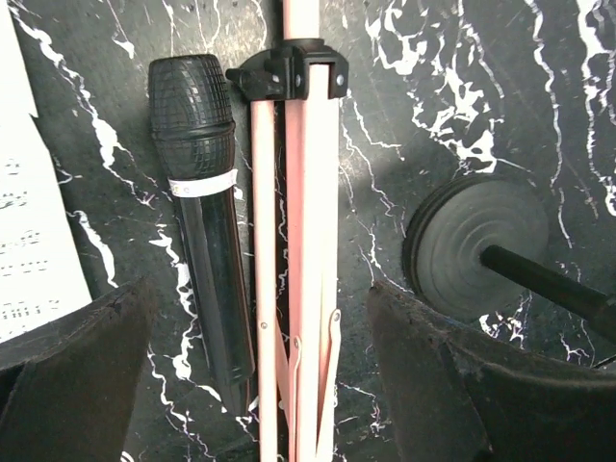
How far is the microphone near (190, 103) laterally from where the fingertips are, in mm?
left by 35
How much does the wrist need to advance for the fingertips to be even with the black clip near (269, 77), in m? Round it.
0.11
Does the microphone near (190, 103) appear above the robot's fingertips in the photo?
yes
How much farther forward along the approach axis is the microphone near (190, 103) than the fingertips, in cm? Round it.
10
